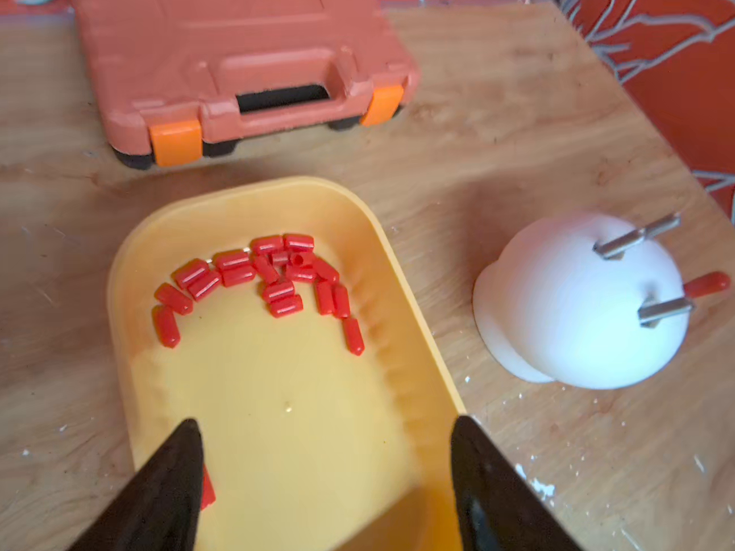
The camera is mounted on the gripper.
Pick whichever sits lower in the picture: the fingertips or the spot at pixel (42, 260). The fingertips
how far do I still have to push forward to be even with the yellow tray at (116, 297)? 98 mm
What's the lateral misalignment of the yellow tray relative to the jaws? Left: 108 mm
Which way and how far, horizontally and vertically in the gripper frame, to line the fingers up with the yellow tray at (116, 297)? Left: 108 mm, down: 35 mm
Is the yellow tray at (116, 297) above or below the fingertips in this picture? Above
